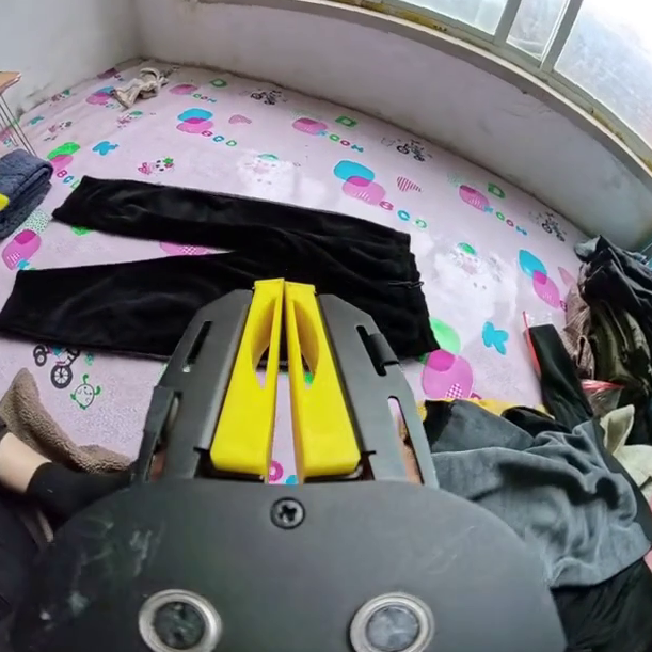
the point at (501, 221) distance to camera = 1.410 meters
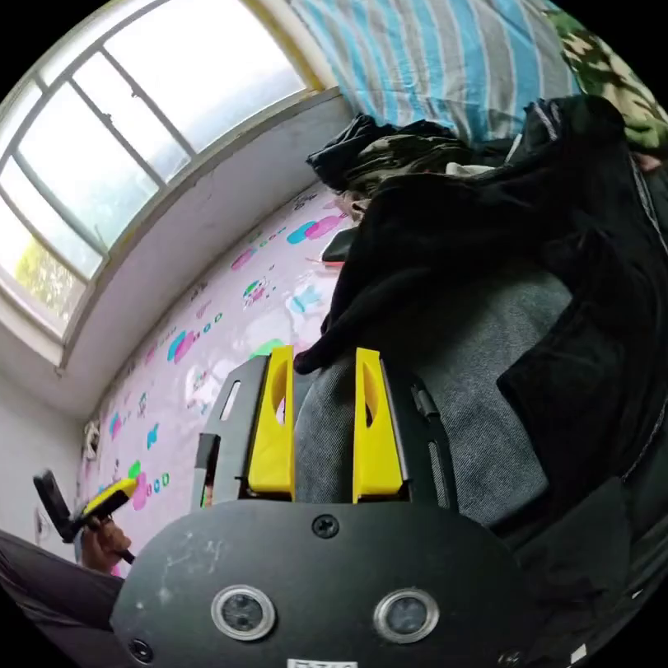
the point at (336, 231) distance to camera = 1.005 meters
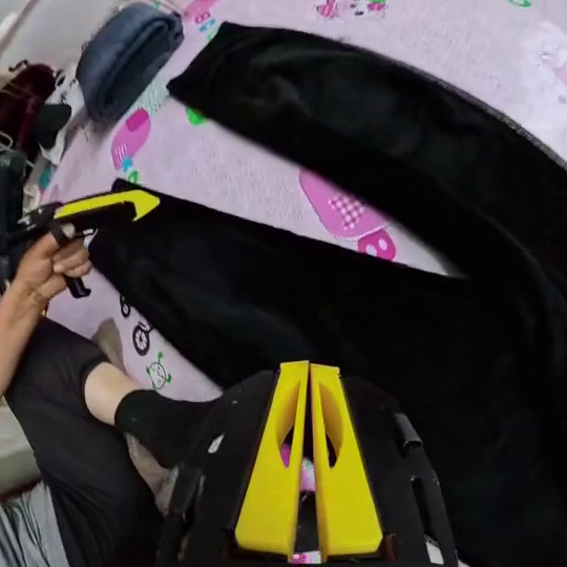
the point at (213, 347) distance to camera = 0.476 meters
